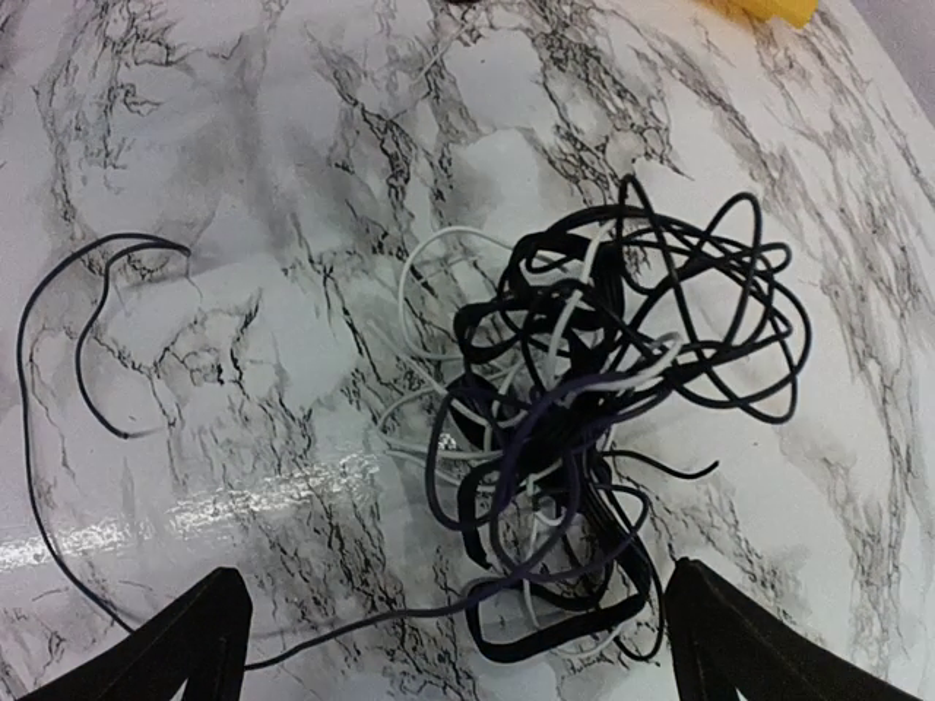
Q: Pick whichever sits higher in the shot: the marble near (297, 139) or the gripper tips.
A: The marble near (297, 139)
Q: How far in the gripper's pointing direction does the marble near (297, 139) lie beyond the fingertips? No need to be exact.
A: 13 cm
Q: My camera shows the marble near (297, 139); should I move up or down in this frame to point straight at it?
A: Up
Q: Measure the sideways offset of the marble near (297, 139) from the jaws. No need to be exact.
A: Left by 6 cm
